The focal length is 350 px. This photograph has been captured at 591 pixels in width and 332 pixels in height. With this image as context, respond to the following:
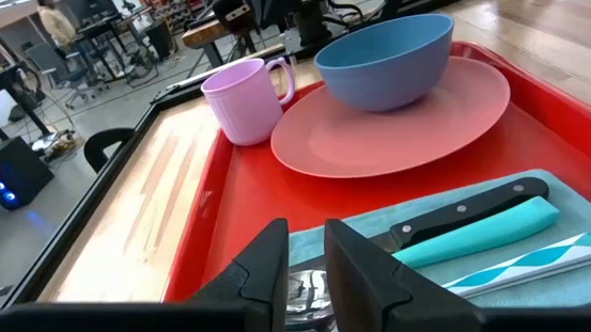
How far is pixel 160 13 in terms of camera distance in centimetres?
496.4

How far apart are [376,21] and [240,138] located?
0.39 m

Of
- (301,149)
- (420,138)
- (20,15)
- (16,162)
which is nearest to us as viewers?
(420,138)

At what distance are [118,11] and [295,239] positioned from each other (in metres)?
5.54

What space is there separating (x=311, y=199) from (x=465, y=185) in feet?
0.44

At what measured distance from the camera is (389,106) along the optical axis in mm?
374

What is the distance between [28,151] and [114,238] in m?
3.39

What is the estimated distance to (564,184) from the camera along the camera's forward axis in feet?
0.79

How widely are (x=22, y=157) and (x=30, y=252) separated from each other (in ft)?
3.84

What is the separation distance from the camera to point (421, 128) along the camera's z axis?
0.35 metres

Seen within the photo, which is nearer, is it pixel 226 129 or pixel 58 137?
pixel 226 129

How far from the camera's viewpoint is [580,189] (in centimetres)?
24.6

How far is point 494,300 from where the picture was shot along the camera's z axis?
0.647 ft

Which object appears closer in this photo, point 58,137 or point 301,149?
point 301,149

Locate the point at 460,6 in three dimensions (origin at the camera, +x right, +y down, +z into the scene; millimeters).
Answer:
(290, -280, 628)

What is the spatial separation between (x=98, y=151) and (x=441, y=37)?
577mm

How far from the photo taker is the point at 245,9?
0.53 meters

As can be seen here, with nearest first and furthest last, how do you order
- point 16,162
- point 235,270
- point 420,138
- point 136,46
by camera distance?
point 235,270 → point 420,138 → point 16,162 → point 136,46

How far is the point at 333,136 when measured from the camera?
1.322 ft

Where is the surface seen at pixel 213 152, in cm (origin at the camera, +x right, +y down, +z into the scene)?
(-10.6, -1.8, 44.0)

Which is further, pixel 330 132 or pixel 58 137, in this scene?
pixel 58 137

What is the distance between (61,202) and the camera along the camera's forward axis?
2.66 metres

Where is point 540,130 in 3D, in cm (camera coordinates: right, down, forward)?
(20.9, -3.0, 30.5)
